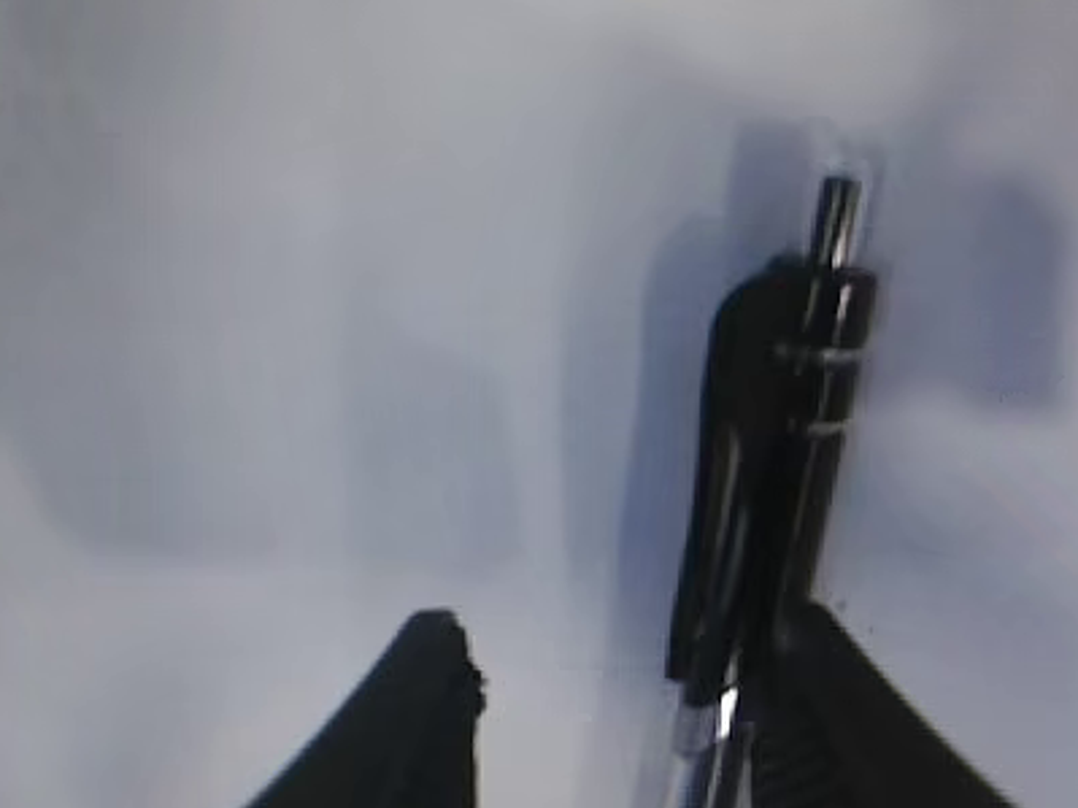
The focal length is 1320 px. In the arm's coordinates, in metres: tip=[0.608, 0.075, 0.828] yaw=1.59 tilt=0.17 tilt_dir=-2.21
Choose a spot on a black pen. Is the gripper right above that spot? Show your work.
Black pen: pixel (790, 331)
Going straight down, the gripper lands at: (636, 506)
Offset right in the picture: about 0.016 m
Offset up in the picture: about 0.024 m
Picture right, in the arm's axes = (cos(yaw), sin(yaw)) = (cos(1.59), sin(1.59)) = (-0.019, 1.000)
Picture up, in the arm's axes = (-sin(yaw), cos(yaw)) = (-1.000, -0.019)
Move = offset right * picture right + offset up * picture up = 0.016 * (-0.019, 1.000) + 0.024 * (-1.000, -0.019) = (-0.024, 0.016) m
Goal = tip + move = (0.608, 0.075) + (-0.024, 0.016) = (0.584, 0.091) m
Length of the move = sqrt((-0.024)^2 + 0.016^2) = 0.029 m
Lined up (within 0.02 m)? 0.029 >= 0.02, so no
